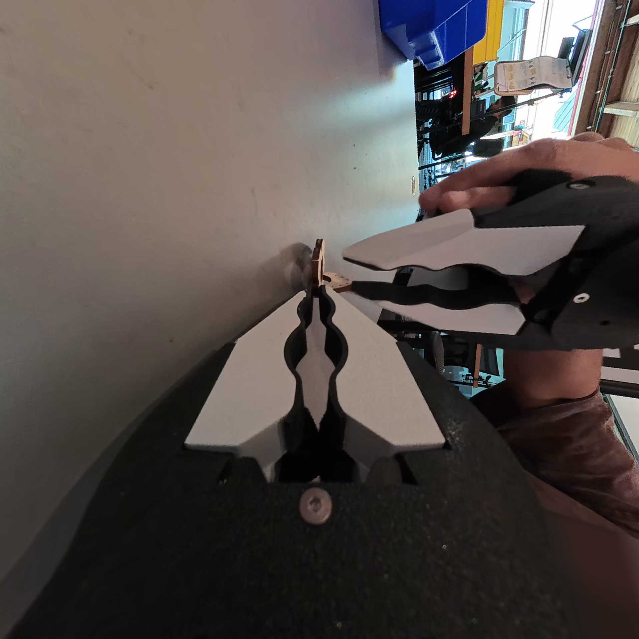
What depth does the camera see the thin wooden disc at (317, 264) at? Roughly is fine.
The camera's distance to the thin wooden disc at (317, 264) comes out to 14 cm.
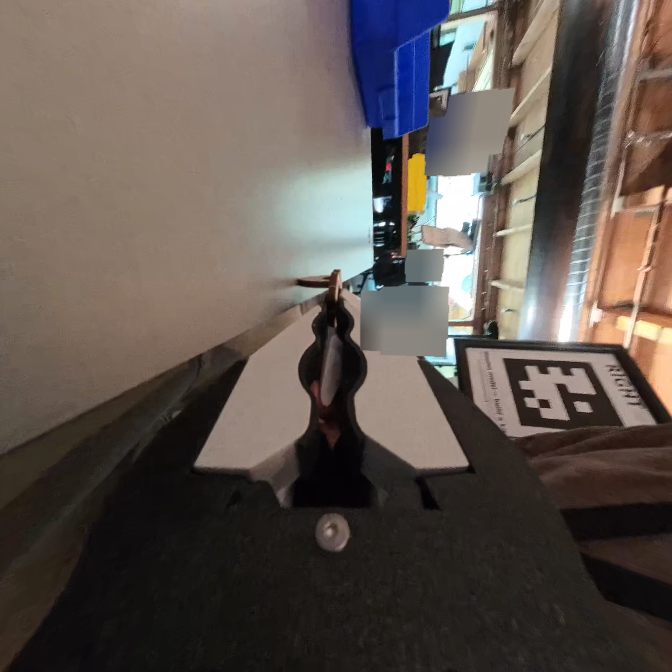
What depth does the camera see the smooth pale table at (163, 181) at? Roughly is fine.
The camera's distance to the smooth pale table at (163, 181) comes out to 6 cm.
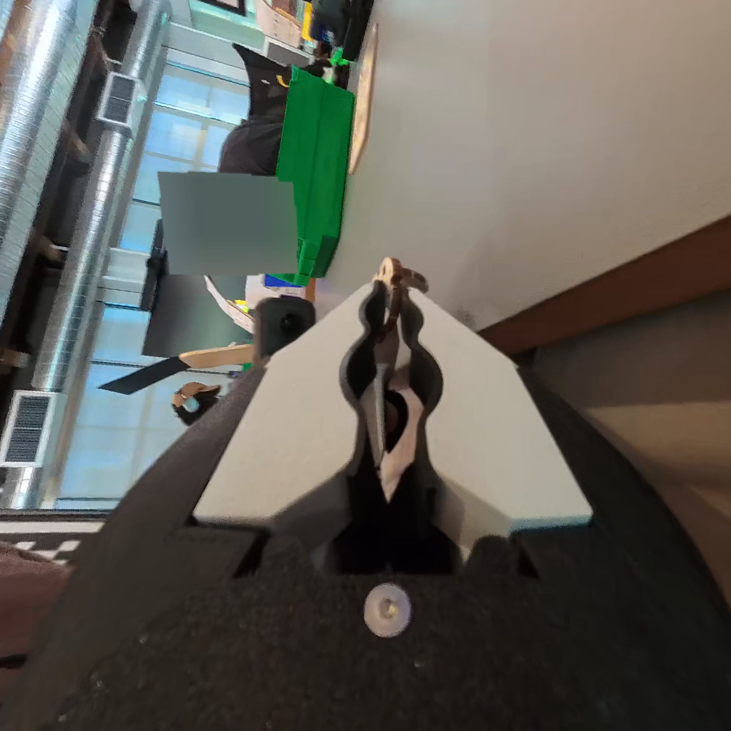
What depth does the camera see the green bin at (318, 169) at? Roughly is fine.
The camera's distance to the green bin at (318, 169) comes out to 60 cm.
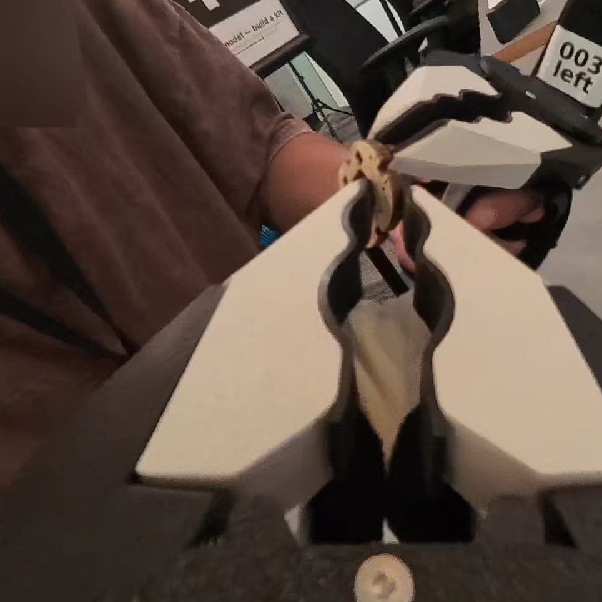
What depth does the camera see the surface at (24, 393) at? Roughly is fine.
The camera's distance to the surface at (24, 393) comes out to 27 cm.
